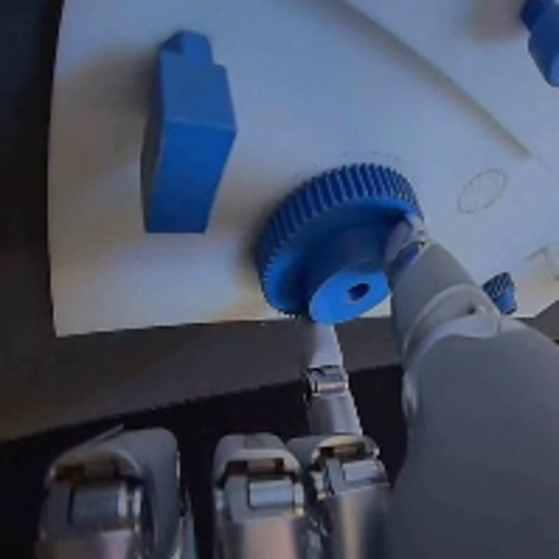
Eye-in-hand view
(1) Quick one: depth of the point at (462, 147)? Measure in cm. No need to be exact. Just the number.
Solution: 12
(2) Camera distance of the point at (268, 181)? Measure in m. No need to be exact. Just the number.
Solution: 0.11
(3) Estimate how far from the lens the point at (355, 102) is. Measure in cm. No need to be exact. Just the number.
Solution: 10
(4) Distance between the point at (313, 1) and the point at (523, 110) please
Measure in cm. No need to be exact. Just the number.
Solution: 6
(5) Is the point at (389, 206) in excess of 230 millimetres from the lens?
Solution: no
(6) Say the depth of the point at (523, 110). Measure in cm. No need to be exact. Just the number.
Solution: 9
